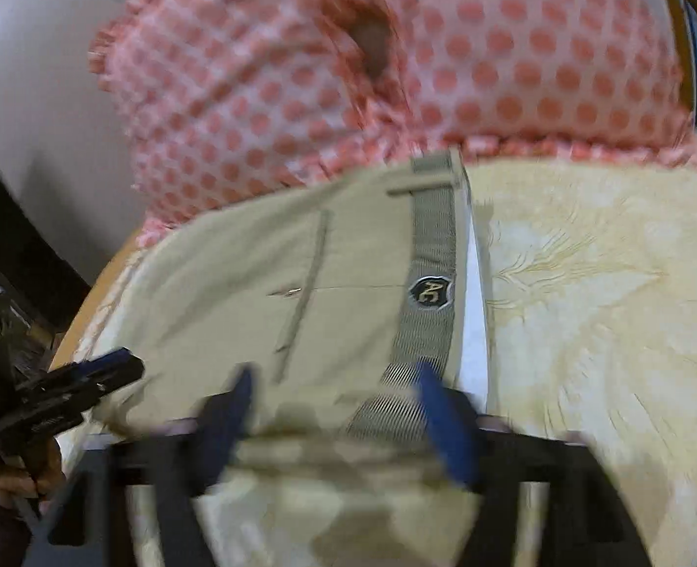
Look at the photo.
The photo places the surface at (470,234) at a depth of 175 millimetres.
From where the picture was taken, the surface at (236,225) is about 251 millimetres away.
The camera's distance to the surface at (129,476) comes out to 54 millimetres.
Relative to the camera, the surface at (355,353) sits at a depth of 165 millimetres.
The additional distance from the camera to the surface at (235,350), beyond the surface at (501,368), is 64 millimetres.
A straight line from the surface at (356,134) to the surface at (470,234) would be 214 millimetres long.
